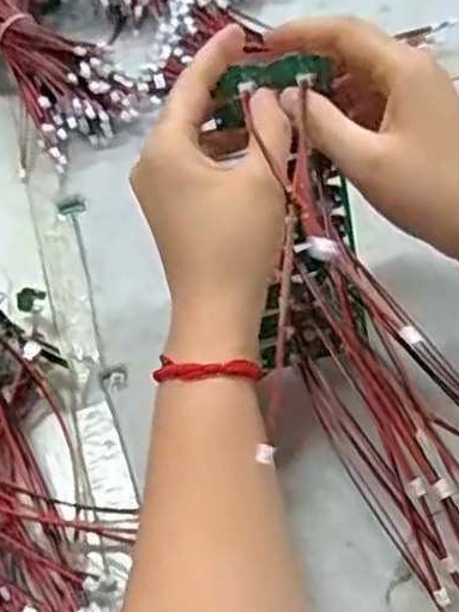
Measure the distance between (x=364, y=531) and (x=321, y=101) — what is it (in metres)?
0.214

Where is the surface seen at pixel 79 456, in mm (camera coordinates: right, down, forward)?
(-81, 83, 423)

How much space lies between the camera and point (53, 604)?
1.228 ft

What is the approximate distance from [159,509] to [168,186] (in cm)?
14.7

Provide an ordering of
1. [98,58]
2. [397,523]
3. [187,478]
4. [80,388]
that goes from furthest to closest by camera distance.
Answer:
[98,58] → [80,388] → [397,523] → [187,478]

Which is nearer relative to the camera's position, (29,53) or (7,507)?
(7,507)

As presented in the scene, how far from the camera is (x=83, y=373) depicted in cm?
45.8

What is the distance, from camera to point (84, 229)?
0.522 metres

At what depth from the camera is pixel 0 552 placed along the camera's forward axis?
1.244 feet

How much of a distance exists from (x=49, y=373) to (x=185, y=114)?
0.584ft

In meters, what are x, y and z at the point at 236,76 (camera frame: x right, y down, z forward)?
(0.004, -0.117, 0.396)

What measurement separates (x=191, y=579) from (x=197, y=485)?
0.124 feet

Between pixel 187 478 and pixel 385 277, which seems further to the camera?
pixel 385 277

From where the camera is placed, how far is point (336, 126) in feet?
1.173

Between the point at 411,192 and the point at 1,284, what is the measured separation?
0.901 ft

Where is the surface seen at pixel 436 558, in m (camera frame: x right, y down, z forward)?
(0.099, 0.121, 0.359)

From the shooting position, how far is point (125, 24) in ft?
2.097

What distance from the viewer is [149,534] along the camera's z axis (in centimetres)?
33.0

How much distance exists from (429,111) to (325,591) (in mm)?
233

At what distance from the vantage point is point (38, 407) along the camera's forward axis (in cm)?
44.8

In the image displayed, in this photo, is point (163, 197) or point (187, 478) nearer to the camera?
point (187, 478)

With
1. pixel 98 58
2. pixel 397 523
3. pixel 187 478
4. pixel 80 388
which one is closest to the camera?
pixel 187 478

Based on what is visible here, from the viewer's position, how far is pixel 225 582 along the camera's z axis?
31.1 centimetres
